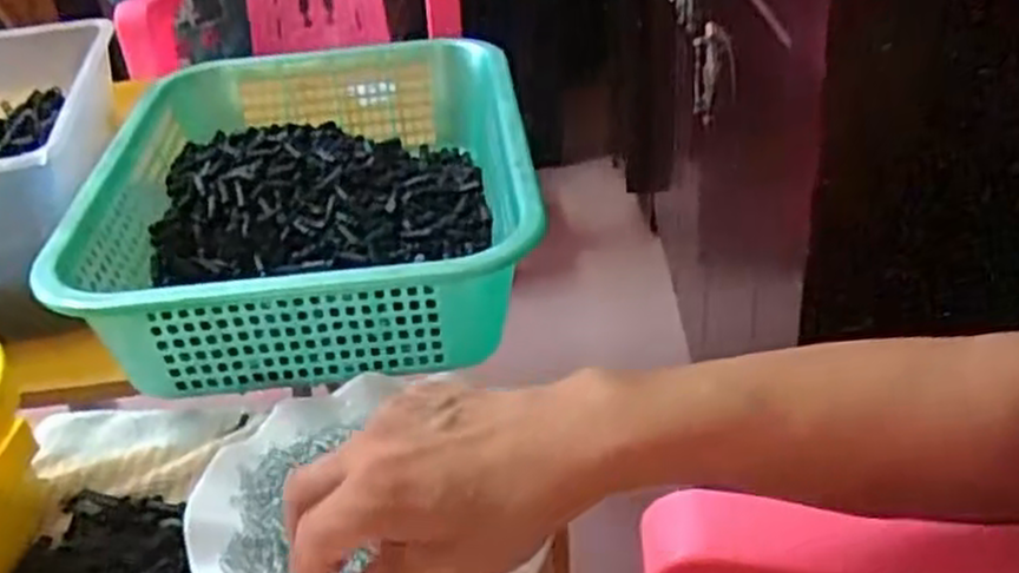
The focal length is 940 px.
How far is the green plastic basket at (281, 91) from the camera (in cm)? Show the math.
Edge pixels: (32, 265), (546, 213)
Real size ≈ 38.1 cm
Apparent size = sqrt((546 - 32)^2 + (265 - 213)^2) = 517 px
Distance from the camera = focal length * real size / apparent size = 940 * 38.1 / 517 = 69.3 cm
